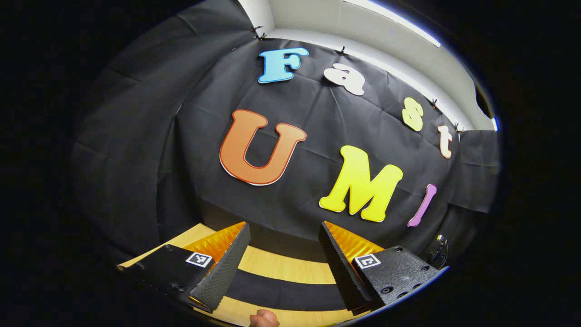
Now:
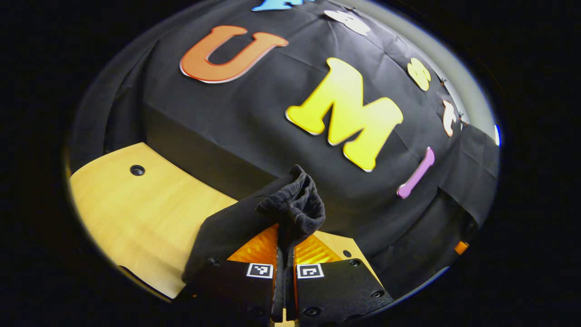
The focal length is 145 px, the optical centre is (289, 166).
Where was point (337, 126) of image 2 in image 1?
[354, 202]
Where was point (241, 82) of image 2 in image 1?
[282, 183]
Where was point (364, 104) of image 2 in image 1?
[371, 179]
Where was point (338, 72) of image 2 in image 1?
[350, 159]
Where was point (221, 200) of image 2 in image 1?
[279, 262]
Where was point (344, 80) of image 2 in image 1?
[355, 165]
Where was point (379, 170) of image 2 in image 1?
[389, 218]
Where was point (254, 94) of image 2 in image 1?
[295, 193]
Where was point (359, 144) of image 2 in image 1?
[371, 207]
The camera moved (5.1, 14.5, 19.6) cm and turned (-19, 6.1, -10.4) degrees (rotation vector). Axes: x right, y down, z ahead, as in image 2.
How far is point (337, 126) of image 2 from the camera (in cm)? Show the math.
In image 1: (354, 202)
Lens distortion: too large to triangulate
Estimated depth ≈ 38.1 cm
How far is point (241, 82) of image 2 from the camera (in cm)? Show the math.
In image 1: (282, 183)
Lens distortion: too large to triangulate
Estimated depth ≈ 30.6 cm
